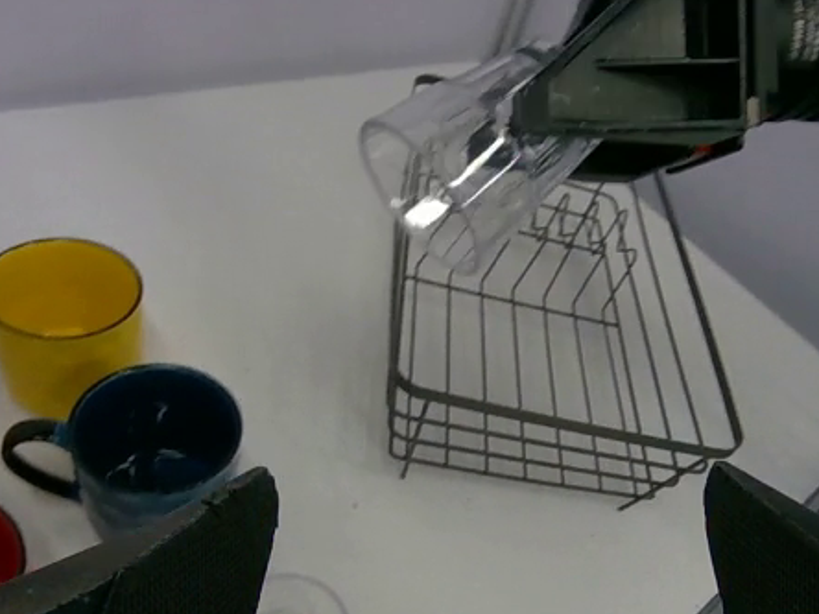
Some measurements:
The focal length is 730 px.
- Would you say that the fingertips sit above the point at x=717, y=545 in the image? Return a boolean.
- True.
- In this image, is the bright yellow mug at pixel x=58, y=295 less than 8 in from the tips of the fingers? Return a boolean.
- False
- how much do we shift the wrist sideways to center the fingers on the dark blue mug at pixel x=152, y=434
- I'd say 8.1 in to the left.
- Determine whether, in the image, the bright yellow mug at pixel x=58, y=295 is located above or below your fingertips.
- In the image, the bright yellow mug at pixel x=58, y=295 is above the fingertips.
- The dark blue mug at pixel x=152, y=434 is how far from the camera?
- The camera is 17.4 in from the dark blue mug at pixel x=152, y=434.
